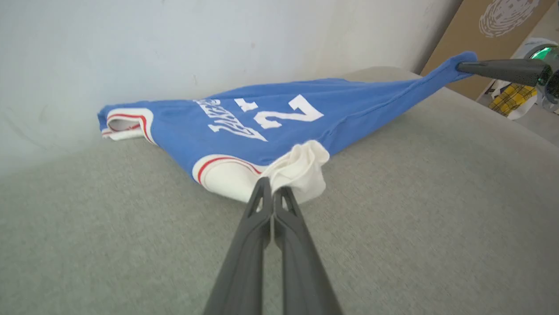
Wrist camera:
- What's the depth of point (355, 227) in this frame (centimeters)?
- 18.6 centimeters
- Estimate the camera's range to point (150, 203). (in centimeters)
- 19.3 centimeters
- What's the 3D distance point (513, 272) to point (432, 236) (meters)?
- 0.075 meters
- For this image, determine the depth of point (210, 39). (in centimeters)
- 36.6 centimeters
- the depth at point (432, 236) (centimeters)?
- 18.8 centimeters
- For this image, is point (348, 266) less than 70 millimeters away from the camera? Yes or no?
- No
